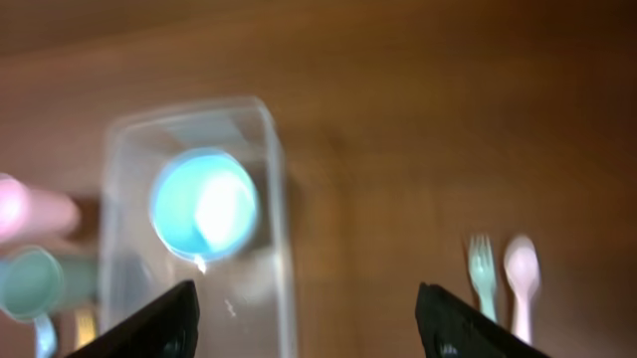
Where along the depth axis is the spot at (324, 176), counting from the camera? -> Roughly 0.407 m.
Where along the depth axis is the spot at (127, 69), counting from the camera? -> Roughly 0.482 m.
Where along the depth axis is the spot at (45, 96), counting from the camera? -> Roughly 0.493 m.
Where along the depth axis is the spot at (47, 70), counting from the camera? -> Roughly 0.503 m.
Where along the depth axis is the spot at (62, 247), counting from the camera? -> Roughly 0.436 m.
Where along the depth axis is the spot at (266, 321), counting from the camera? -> Roughly 0.380 m.
